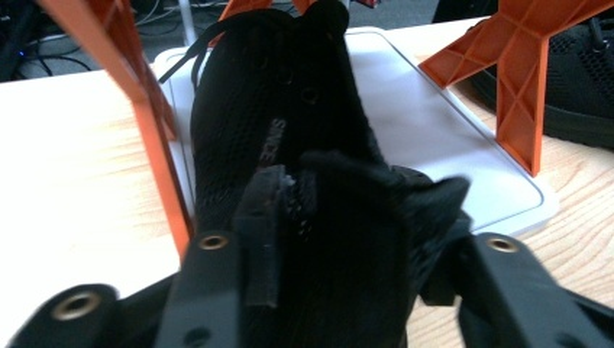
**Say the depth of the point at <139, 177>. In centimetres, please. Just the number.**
21.0

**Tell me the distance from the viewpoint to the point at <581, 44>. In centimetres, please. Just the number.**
24.0

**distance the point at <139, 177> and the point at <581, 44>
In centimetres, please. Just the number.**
34.2

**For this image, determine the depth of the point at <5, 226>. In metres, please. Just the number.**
0.180

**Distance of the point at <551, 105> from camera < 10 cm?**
Nope

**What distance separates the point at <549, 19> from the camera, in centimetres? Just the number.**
19.2

